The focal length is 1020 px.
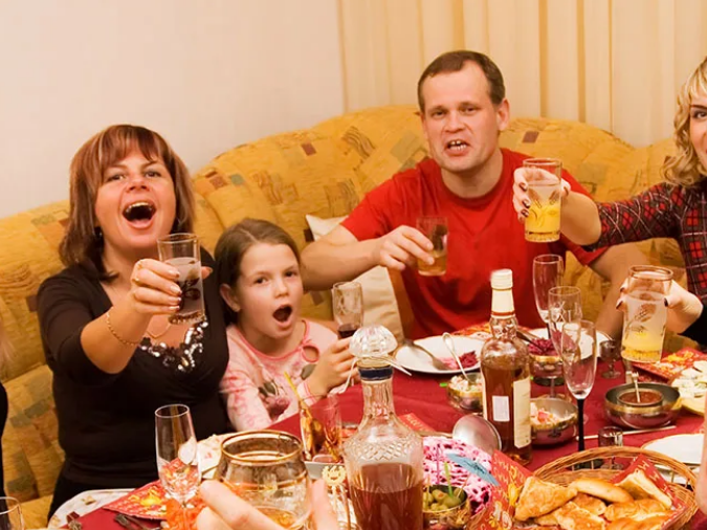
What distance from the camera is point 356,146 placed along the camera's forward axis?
394 cm

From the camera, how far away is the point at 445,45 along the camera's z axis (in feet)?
13.3

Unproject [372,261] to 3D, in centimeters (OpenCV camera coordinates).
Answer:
(5, -1, 291)

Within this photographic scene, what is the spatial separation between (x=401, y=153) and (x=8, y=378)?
173 centimetres

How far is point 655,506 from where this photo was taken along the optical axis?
1.54 m

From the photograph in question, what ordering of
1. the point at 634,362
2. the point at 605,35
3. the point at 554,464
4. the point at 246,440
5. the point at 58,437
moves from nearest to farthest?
the point at 246,440, the point at 554,464, the point at 634,362, the point at 58,437, the point at 605,35

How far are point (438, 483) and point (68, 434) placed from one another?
3.91 ft

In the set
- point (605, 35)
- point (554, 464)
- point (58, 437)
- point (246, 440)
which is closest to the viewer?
point (246, 440)

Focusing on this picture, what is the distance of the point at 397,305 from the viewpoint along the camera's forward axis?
349 centimetres

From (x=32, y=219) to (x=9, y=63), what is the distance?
54 cm

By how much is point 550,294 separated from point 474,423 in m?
0.38

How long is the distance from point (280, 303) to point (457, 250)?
0.69 metres

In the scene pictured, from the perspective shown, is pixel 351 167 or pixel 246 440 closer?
pixel 246 440

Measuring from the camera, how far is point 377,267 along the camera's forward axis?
11.2 feet

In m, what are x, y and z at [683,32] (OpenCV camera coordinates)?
(1.13, -0.79, 3.51)

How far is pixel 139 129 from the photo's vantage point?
255cm

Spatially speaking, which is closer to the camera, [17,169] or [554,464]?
[554,464]

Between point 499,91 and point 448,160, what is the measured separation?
0.91ft

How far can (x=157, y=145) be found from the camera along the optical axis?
2.56m

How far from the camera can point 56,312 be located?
2.35 meters

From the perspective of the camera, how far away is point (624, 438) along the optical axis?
193cm

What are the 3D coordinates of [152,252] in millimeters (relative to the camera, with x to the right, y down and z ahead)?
(-503, -30, 2522)

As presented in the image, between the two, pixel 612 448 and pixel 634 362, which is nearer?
pixel 612 448
